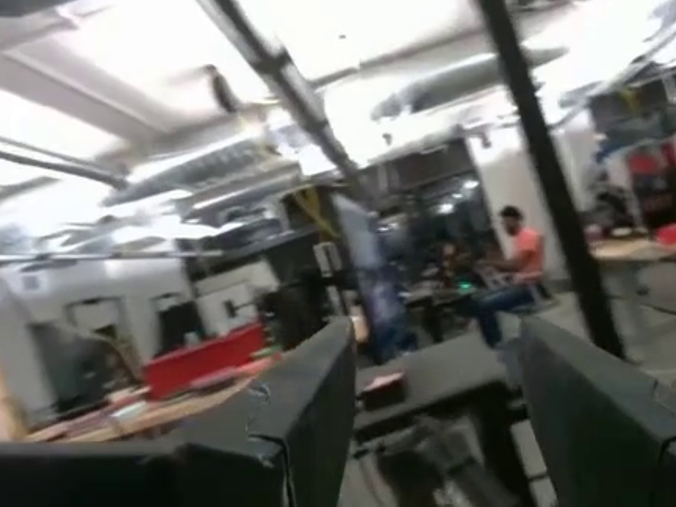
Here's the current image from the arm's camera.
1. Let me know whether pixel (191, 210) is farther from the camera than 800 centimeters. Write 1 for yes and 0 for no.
0
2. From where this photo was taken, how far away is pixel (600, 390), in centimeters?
6.9 centimeters
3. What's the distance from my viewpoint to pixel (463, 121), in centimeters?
529.5 centimeters
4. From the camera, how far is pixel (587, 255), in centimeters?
63.7 centimeters
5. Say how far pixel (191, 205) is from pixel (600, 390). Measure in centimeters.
580.4 centimeters
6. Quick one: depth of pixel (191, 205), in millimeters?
5630 millimeters
